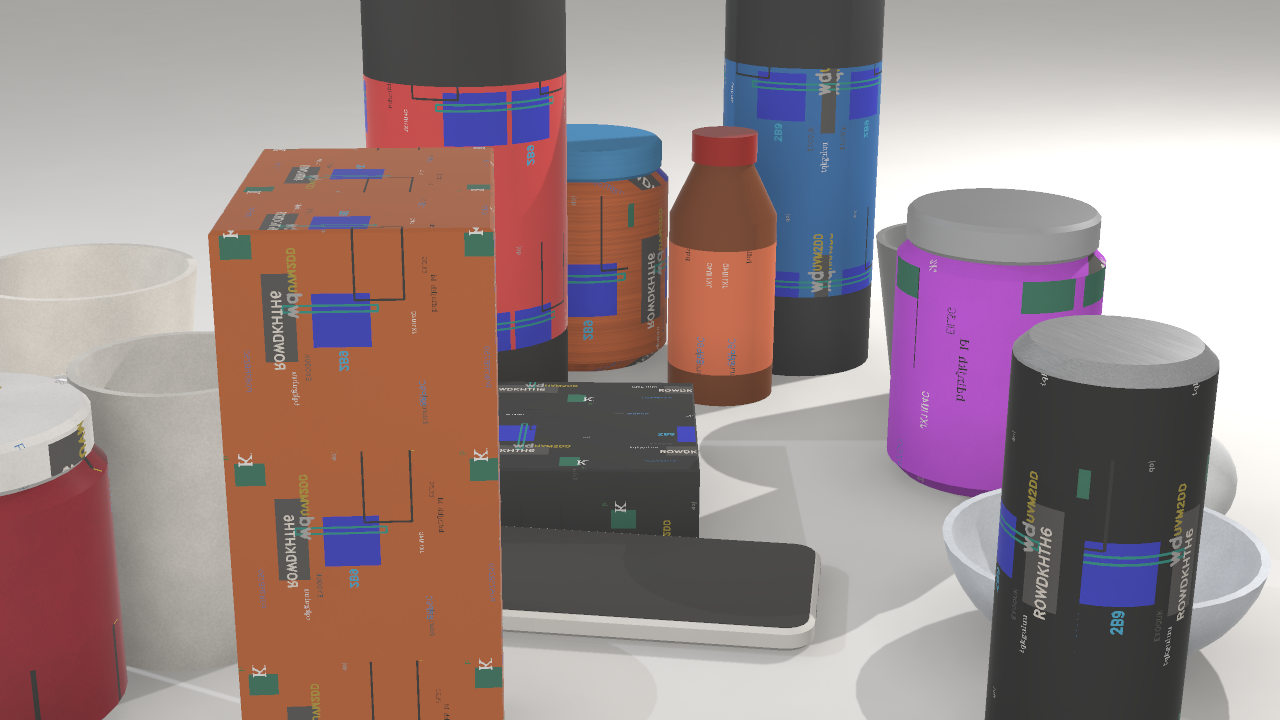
**Question:** please estimate depth for the box at (362,433)
Use m. Leave out the unit.
**Answer:** 0.416

**Question:** I want to know how far the bottle at (722,272) is from the camera. Use m. Leave out the unit.
**Answer:** 0.798

**Question:** Quick check: how far is the phone at (659,588) from the bottle at (722,272) in m? Leave out the unit.
**Answer:** 0.225

**Question:** What's the depth of point (1228,47) in this frame in m? Leave out the unit.
**Answer:** 2.025

**Question:** Find the depth of point (512,435). Use m. Leave out the unit.
**Answer:** 0.694

**Question:** Seen from the camera, which is farther off, point (1021,162) or the jar at (974,319)?
**Answer:** point (1021,162)

